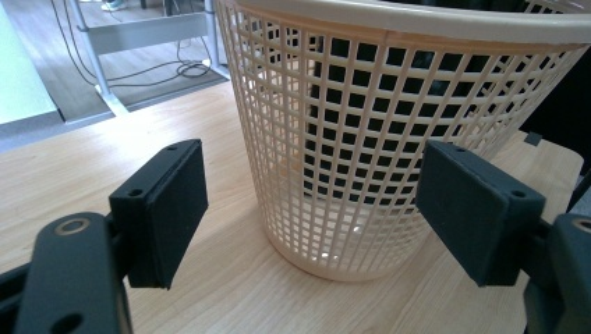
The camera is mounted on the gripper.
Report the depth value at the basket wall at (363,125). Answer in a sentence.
It's 15.5 centimetres away.

